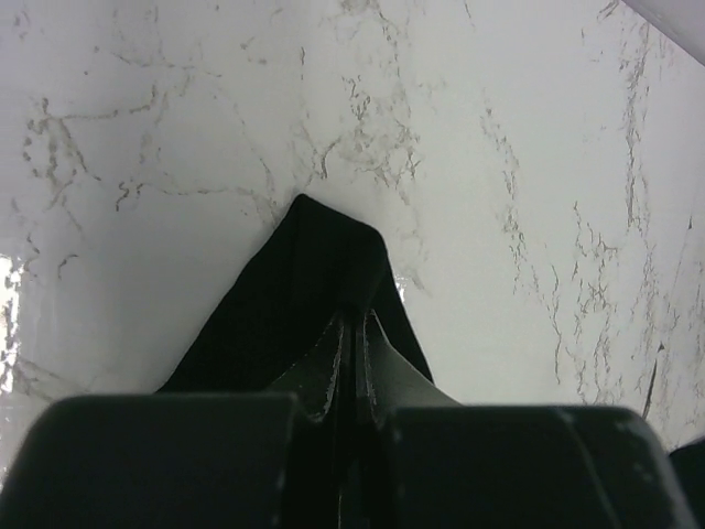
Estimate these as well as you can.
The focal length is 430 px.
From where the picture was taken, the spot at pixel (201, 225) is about 12.4 centimetres away.
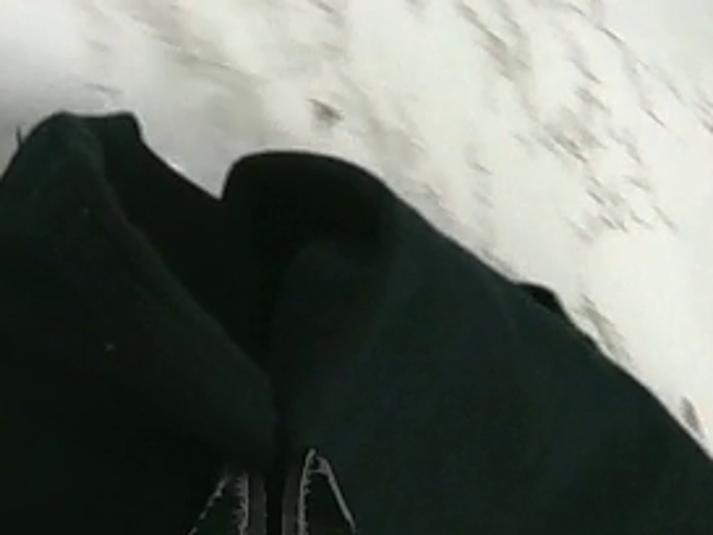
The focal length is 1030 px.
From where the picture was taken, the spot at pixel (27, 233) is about 15.4 centimetres away.
